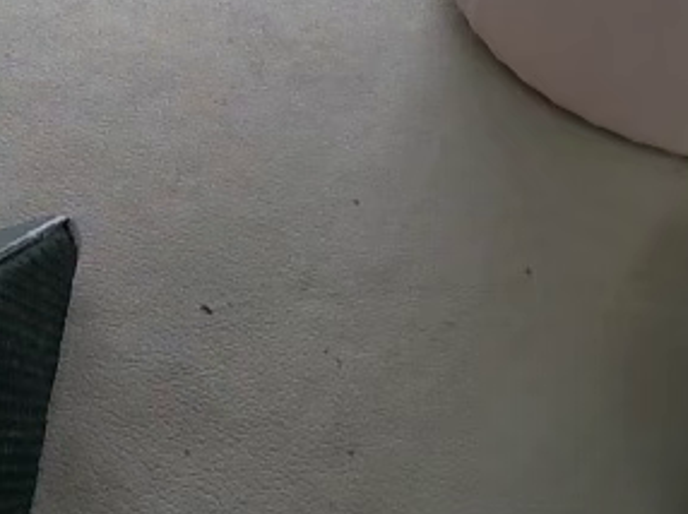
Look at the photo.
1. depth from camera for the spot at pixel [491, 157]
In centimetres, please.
12.0
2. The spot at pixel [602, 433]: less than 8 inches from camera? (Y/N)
Y.
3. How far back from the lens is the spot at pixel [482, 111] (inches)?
4.9
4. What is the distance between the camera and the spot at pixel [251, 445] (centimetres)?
9.7
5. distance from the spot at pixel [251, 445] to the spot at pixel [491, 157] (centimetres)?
4.8
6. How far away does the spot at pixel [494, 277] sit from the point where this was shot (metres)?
0.109
